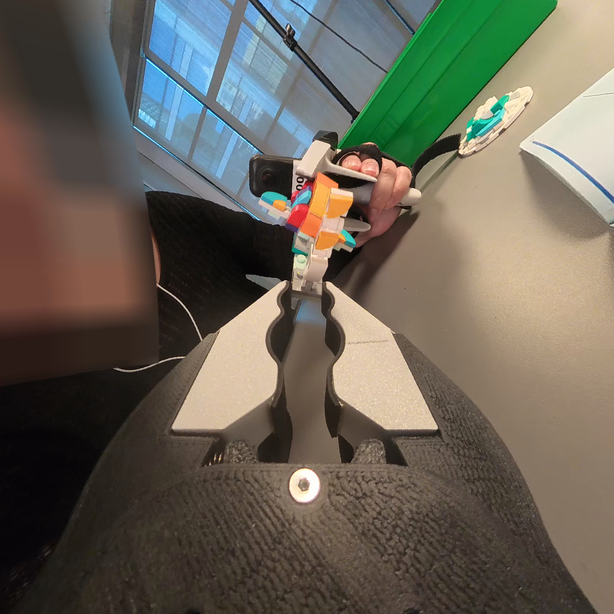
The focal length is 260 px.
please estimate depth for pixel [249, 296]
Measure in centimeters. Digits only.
43.2
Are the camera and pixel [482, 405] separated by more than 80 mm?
Yes.
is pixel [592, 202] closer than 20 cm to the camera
Yes.
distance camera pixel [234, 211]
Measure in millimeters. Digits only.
467
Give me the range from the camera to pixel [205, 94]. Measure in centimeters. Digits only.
265.1
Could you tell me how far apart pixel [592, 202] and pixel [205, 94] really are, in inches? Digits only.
138.6
